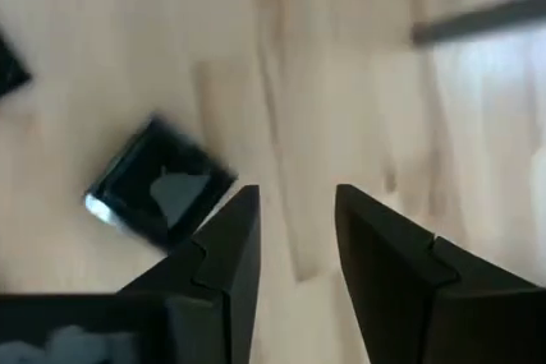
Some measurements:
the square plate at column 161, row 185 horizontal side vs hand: left
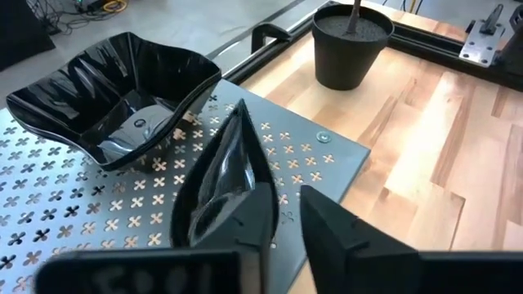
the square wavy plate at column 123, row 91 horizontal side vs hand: left
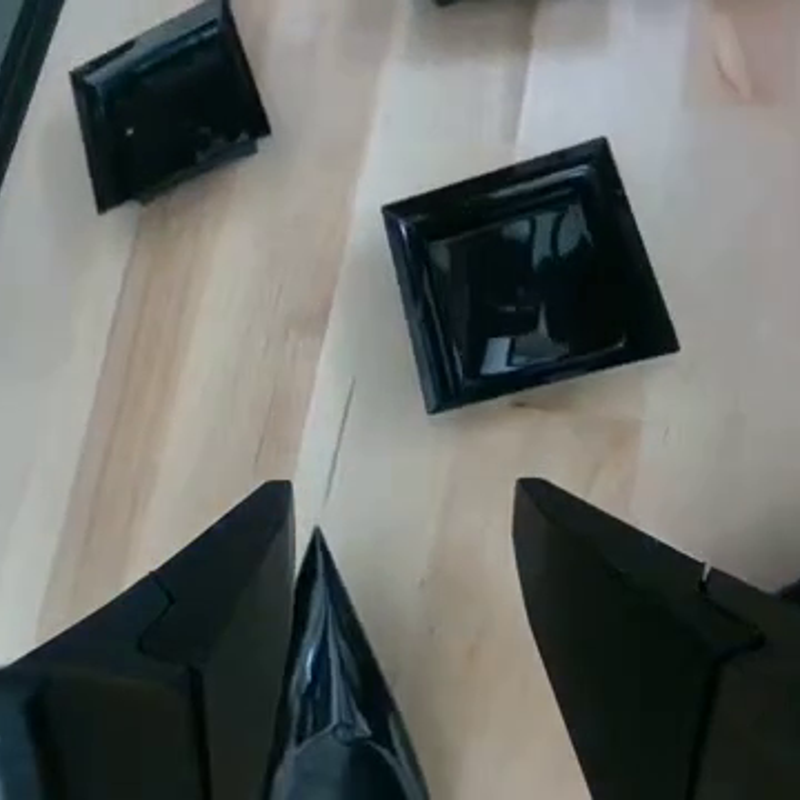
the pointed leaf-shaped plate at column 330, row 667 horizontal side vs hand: left
